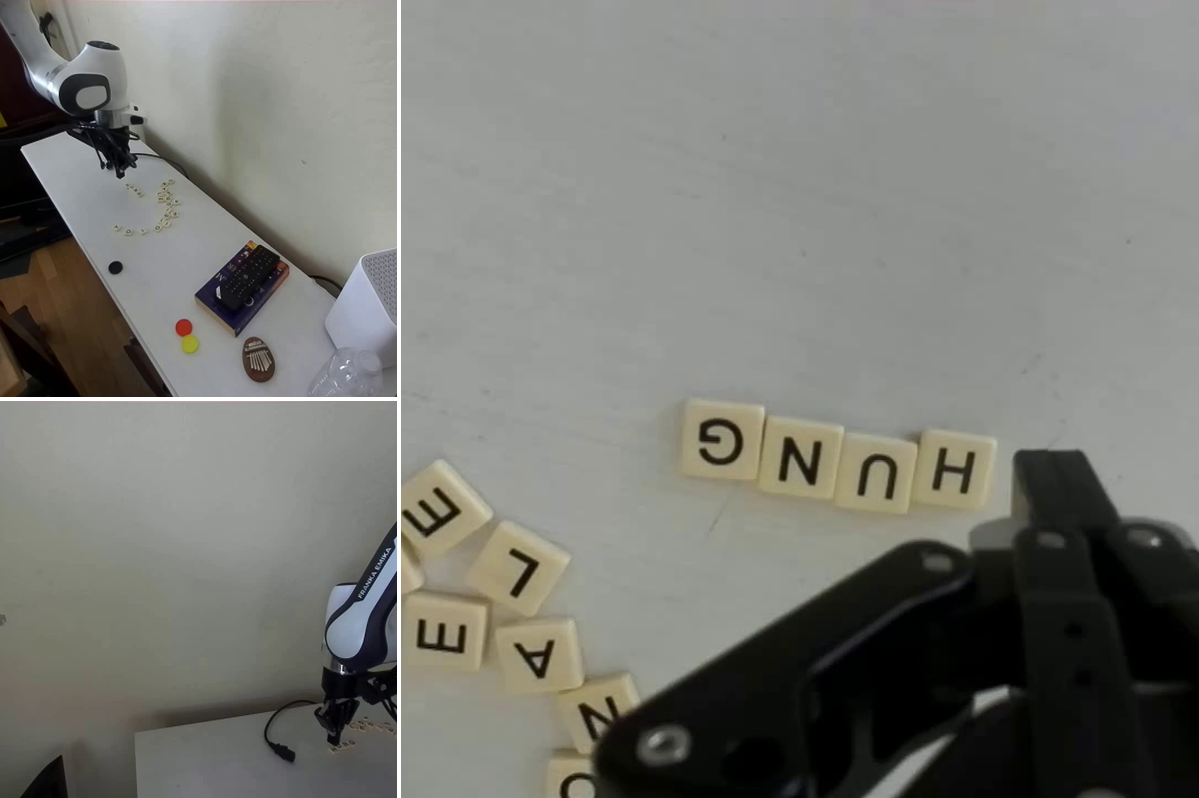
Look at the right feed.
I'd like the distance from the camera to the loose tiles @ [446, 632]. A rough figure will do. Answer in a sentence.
In camera coordinates, the loose tiles @ [446, 632] has a depth of 20 centimeters.

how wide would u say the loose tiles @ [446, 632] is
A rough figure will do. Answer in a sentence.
The width of the loose tiles @ [446, 632] is 2 centimeters.

